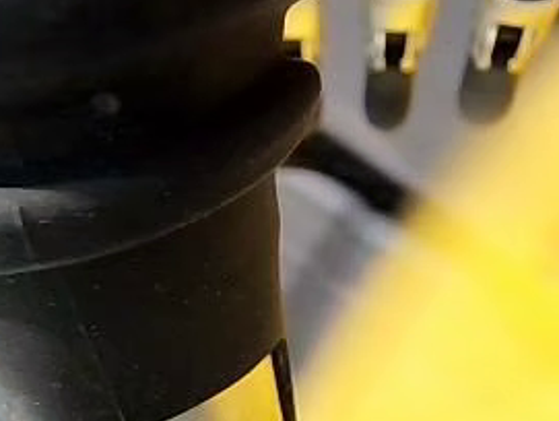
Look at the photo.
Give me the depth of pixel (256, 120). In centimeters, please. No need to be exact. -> 7 cm
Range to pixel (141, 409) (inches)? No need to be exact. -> 3 in
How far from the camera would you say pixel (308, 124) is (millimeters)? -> 78 mm
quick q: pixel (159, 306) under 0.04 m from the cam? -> no
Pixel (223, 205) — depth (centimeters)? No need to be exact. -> 7 cm
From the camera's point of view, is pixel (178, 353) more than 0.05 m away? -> yes
